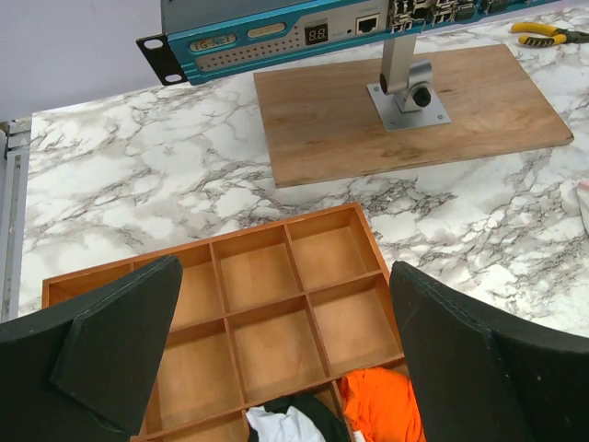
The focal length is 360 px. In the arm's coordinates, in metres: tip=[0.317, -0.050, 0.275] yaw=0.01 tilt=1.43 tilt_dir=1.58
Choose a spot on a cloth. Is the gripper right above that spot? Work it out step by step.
Cloth: pixel (279, 410)
Spot straight below the gripper: (289, 376)
Error right in the picture ≈ -0.008 m
Error up in the picture ≈ -0.034 m
Picture right, in the arm's axes = (cos(yaw), sin(yaw)) = (cos(0.01), sin(0.01)) = (1.000, 0.010)
Picture up, in the arm's axes = (-sin(yaw), cos(yaw)) = (-0.010, 1.000)
Move = error right * picture right + error up * picture up = -0.008 * (1.000, 0.010) + (-0.034) * (-0.010, 1.000) = (-0.008, -0.034) m
New position = tip + move = (0.317, -0.050) + (-0.008, -0.034) = (0.309, -0.084) m
Distance to move = sqrt((-0.008)^2 + (-0.034)^2) = 0.035 m
Lined up (within 0.02 m)? 0.035 >= 0.02, so no
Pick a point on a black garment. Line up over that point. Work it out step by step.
Black garment: pixel (316, 407)
Spot straight below the gripper: (289, 376)
Error right in the picture ≈ 0.024 m
Error up in the picture ≈ -0.031 m
Picture right, in the arm's axes = (cos(yaw), sin(yaw)) = (cos(0.01), sin(0.01)) = (1.000, 0.010)
Picture up, in the arm's axes = (-sin(yaw), cos(yaw)) = (-0.010, 1.000)
Move = error right * picture right + error up * picture up = 0.024 * (1.000, 0.010) + (-0.031) * (-0.010, 1.000) = (0.024, -0.031) m
New position = tip + move = (0.317, -0.050) + (0.024, -0.031) = (0.341, -0.081) m
Distance to move = sqrt(0.024^2 + (-0.031)^2) = 0.039 m
Lined up before moving (within 0.02 m)? 0.039 >= 0.02, so no
